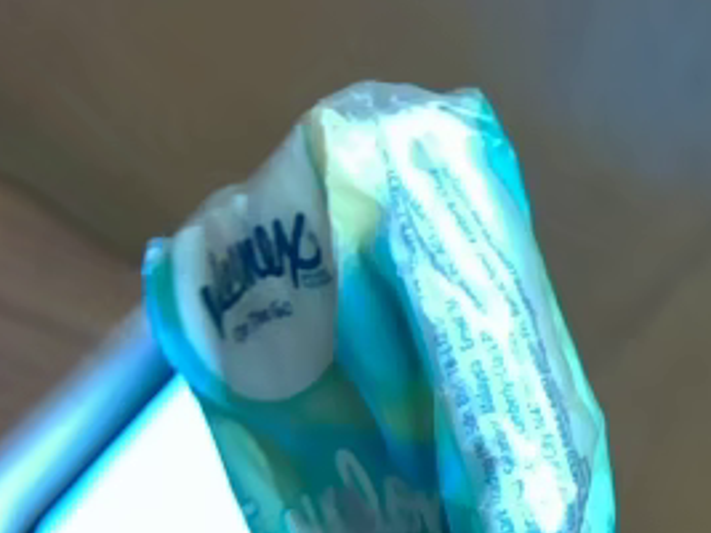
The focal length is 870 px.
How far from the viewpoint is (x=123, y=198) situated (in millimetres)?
273

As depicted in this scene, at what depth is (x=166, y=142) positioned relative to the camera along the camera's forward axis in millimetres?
259

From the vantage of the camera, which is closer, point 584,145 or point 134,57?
point 584,145

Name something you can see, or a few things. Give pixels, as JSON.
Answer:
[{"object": "teal tissue pack", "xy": [392, 334]}]

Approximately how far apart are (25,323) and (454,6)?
0.14 m

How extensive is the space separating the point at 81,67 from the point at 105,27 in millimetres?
16

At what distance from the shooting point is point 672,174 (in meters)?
0.19

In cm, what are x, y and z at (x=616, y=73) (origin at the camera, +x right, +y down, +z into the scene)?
(5.9, -4.4, 18.9)

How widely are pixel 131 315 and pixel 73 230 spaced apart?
33mm

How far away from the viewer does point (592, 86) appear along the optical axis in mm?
193

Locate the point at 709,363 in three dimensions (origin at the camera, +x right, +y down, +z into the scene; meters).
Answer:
(0.094, 0.026, 0.216)

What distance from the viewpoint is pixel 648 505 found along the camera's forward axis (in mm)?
250

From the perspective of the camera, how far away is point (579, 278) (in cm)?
22.0

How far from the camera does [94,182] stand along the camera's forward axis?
275 millimetres

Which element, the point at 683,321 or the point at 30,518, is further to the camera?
the point at 683,321

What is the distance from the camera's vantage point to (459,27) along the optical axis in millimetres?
202

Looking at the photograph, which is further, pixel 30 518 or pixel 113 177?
pixel 113 177

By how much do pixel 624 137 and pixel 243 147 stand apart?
0.346 feet
